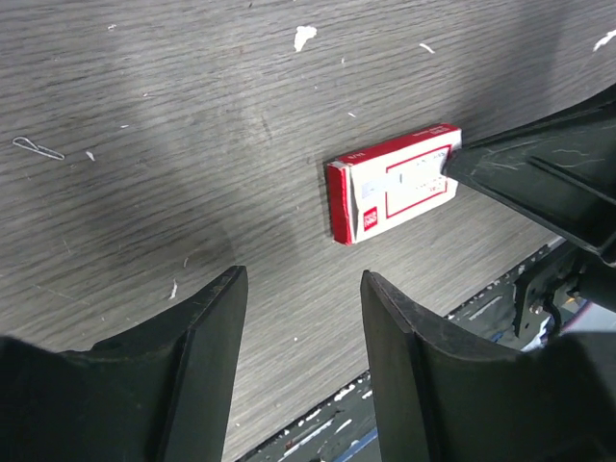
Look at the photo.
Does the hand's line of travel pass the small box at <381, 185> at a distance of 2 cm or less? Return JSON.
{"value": false}
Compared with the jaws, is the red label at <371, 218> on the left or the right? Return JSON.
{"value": "right"}
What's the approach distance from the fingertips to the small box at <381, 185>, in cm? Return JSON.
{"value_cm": 4.1}
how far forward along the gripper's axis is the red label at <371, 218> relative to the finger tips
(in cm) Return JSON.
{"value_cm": 3.2}
